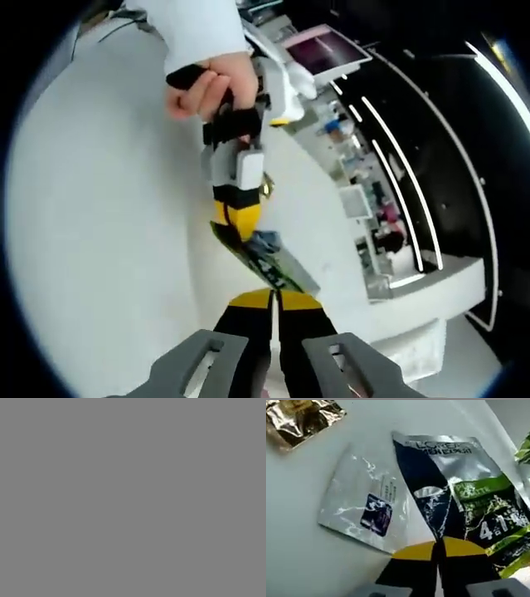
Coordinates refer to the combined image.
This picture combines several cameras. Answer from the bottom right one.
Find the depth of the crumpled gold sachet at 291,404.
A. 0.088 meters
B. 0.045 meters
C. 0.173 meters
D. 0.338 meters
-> A
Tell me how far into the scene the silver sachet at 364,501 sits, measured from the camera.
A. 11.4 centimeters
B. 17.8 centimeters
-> A
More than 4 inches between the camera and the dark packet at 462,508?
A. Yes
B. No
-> A
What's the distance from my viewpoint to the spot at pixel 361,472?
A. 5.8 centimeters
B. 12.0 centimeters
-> B
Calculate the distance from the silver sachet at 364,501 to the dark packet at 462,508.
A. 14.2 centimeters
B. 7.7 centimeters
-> B
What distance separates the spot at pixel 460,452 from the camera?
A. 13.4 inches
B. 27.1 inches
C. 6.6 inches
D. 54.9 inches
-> C
